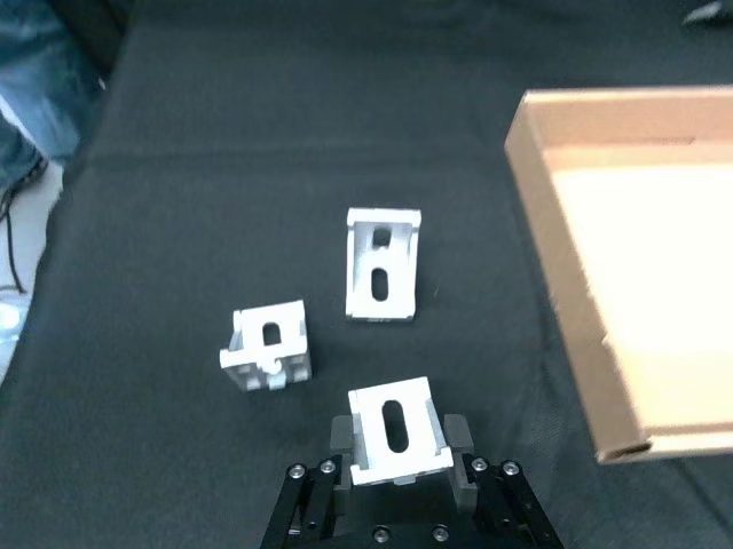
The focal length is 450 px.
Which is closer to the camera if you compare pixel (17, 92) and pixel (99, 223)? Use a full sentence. Of the two, pixel (17, 92) and pixel (99, 223), the one nearest the camera is pixel (99, 223).
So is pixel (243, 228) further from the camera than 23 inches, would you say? No
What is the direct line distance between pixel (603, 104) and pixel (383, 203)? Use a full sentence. Measured in 3D, the distance from pixel (603, 104) to pixel (383, 203) is 5.8 inches.
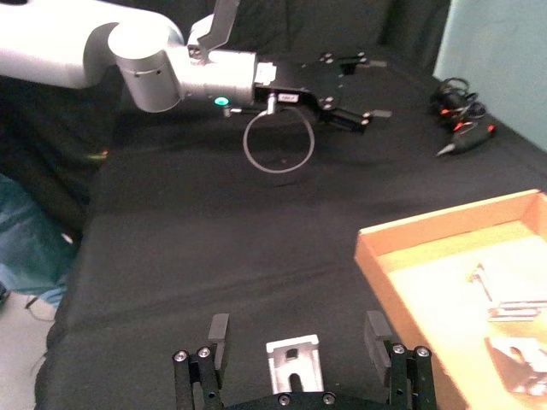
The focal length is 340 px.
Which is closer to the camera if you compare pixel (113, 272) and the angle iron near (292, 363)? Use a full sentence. Of the two, pixel (113, 272) and the angle iron near (292, 363), the one nearest the camera is the angle iron near (292, 363).
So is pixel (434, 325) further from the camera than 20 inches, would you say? No
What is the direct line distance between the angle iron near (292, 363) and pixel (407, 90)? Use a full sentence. Measured in 3D, the distance from the angle iron near (292, 363) to pixel (407, 90) is 21.2 inches.
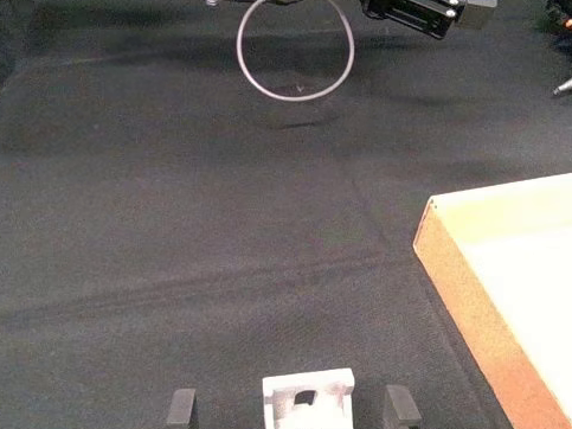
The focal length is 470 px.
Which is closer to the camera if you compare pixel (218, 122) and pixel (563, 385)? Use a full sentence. Of the two, pixel (218, 122) and pixel (563, 385), the one nearest the camera is pixel (563, 385).
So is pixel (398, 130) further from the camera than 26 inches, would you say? No
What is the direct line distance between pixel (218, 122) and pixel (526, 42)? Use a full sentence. Measured in 3D, the distance from pixel (218, 122) to pixel (526, 42) is 12.5 inches.
